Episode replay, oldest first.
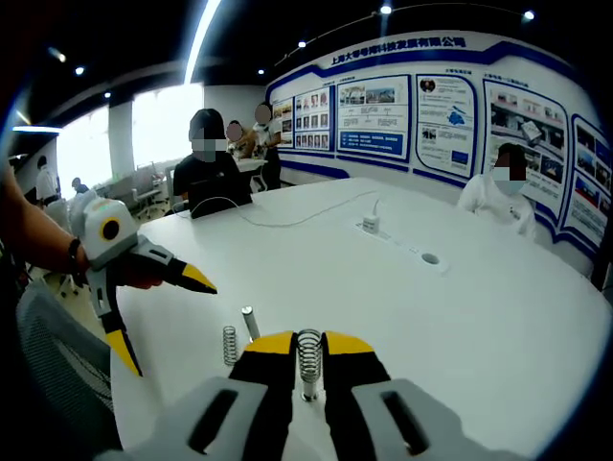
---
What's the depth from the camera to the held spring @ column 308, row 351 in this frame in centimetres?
About 11 centimeters
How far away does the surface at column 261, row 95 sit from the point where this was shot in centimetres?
About 404 centimeters
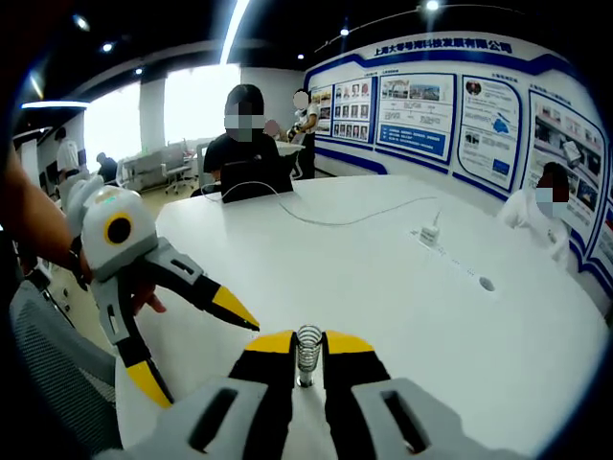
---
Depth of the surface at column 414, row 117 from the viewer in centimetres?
About 188 centimeters
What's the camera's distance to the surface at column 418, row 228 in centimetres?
About 46 centimeters
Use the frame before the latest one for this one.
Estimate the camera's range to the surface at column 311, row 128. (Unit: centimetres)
About 315 centimeters
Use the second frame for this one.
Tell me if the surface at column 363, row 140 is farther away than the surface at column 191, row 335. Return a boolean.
True
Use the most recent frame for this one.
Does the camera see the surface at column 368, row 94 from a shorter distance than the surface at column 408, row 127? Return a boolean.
False
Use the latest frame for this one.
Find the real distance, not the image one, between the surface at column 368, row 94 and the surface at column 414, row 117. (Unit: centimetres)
About 94 centimeters
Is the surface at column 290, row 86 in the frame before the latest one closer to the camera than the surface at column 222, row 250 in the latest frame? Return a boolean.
False
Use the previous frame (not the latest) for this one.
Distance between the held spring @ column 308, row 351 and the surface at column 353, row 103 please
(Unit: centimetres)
About 294 centimeters
